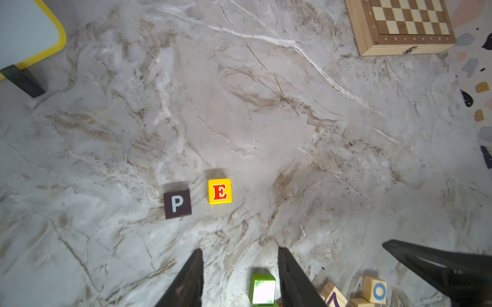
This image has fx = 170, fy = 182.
Query: Quick one: fingertip distance to the block seen at (219, 186)? Round it. Don't use digits.
Result: Five inches
